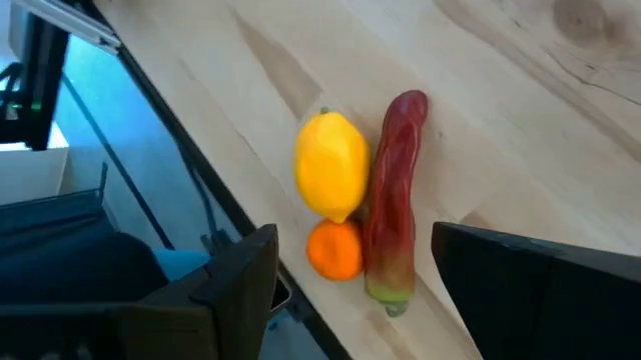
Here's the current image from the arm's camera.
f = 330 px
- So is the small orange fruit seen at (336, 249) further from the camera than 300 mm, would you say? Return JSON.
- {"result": false}
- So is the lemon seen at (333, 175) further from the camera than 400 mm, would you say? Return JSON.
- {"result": false}
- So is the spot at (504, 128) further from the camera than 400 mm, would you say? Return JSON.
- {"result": false}
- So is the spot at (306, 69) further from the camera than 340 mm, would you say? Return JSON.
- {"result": false}
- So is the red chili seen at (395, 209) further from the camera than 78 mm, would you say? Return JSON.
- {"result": true}
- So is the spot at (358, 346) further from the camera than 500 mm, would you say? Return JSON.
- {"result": false}
